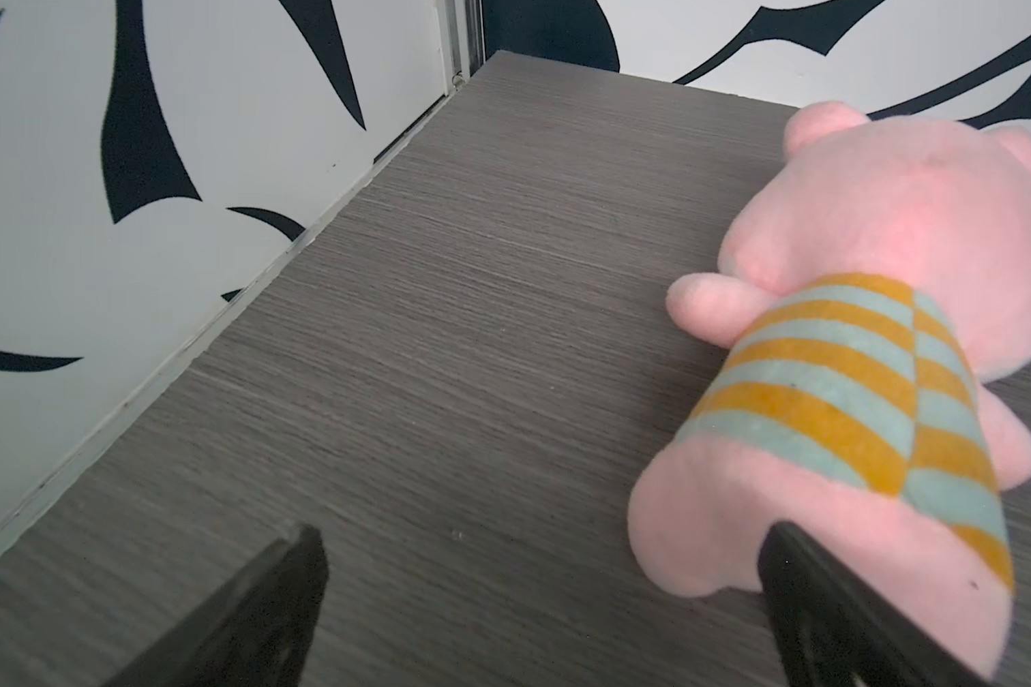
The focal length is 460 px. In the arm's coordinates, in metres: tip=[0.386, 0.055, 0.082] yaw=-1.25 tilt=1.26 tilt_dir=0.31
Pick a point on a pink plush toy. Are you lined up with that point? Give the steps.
Pink plush toy: pixel (894, 323)
Spot straight below the gripper: (522, 629)
Error right in the image ≈ 0.102 m
Error up in the image ≈ 0.054 m
Image right, in the arm's axes = (cos(yaw), sin(yaw)) = (cos(-1.25), sin(-1.25)) = (0.315, -0.949)
Image up, in the arm's axes = (-sin(yaw), cos(yaw)) = (0.949, 0.315)
Move = error right * image right + error up * image up = 0.102 * (0.315, -0.949) + 0.054 * (0.949, 0.315) = (0.083, -0.080) m
Target = tip + move = (0.386, 0.055) + (0.083, -0.080) = (0.469, -0.025) m
Length of the move = sqrt(0.083^2 + (-0.080)^2) = 0.115 m
Lined up (within 0.02 m)? 0.115 >= 0.02, so no
